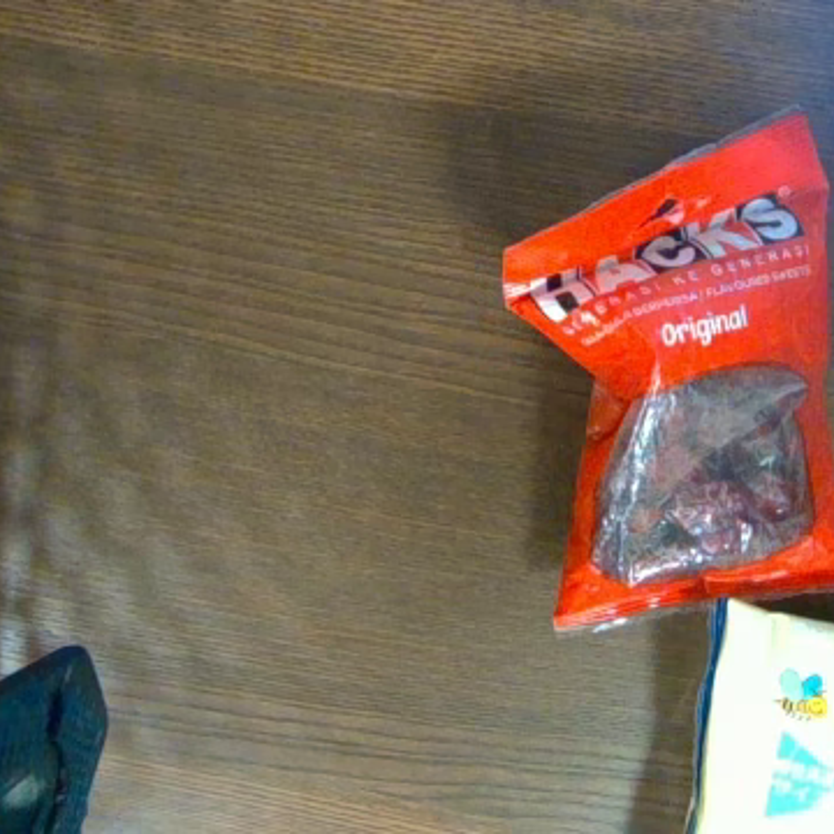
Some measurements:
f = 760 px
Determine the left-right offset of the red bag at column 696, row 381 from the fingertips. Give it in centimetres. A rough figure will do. right by 7
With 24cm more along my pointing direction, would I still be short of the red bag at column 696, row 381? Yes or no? no
